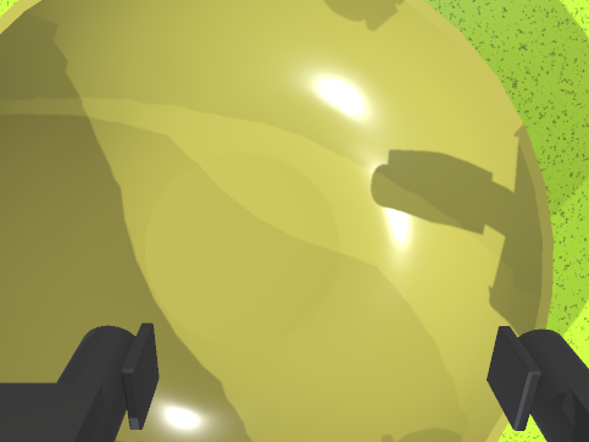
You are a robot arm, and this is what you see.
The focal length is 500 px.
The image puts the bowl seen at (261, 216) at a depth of 180 millimeters.
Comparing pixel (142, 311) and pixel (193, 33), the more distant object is pixel (142, 311).
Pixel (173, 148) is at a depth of 176 millimeters.
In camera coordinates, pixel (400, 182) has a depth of 172 millimeters.
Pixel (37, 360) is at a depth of 162 millimeters.
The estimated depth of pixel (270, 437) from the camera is 174 millimeters.
